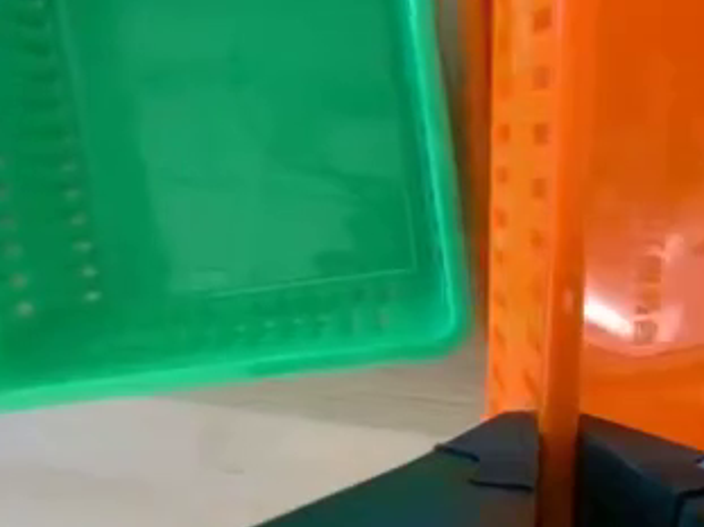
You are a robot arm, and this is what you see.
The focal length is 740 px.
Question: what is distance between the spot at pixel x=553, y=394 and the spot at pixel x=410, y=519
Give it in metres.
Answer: Close to 0.041m.

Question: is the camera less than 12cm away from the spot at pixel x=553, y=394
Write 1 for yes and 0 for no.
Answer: 1

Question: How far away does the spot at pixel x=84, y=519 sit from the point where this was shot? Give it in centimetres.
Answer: That's 41.4cm.

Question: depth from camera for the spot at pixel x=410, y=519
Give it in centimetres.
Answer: It's 5.4cm away.

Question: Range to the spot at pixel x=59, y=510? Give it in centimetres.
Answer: The depth is 41.7cm.

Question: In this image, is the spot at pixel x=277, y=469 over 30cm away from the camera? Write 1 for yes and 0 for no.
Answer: 1

